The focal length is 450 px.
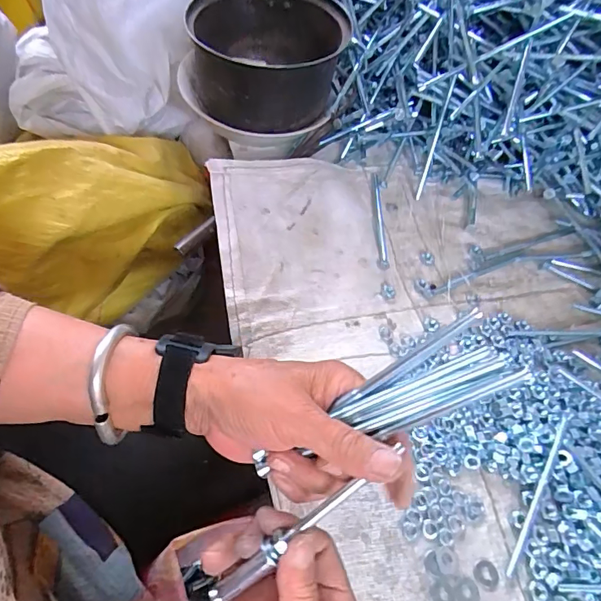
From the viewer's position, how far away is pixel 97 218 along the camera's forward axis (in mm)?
440

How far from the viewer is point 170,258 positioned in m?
0.562

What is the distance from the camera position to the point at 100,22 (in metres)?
0.477

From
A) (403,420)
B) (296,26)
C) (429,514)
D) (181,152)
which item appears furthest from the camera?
(181,152)

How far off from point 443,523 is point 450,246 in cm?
29.0

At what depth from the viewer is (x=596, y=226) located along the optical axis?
57.0cm

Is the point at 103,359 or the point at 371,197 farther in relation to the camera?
the point at 371,197

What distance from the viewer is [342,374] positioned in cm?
27.8

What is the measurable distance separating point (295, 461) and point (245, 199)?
29.1cm

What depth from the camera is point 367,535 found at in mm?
368

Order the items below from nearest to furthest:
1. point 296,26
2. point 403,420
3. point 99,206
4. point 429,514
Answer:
point 403,420 < point 429,514 < point 99,206 < point 296,26

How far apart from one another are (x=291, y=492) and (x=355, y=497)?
12.2cm

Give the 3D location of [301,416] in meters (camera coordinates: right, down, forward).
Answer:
(-0.001, 0.062, 0.250)

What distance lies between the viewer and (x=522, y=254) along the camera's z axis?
537 mm

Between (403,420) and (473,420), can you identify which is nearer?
(403,420)

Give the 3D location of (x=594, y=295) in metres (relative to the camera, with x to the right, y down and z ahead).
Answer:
(0.299, -0.006, 0.517)

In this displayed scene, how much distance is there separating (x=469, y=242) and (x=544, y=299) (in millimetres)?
95

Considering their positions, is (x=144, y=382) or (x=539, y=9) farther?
(x=539, y=9)

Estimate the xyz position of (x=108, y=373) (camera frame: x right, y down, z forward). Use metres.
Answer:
(-0.120, 0.045, 0.270)

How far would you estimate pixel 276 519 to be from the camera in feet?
0.878

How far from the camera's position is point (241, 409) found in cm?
25.9

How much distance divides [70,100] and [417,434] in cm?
51.1

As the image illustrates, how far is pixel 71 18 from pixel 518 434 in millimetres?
596
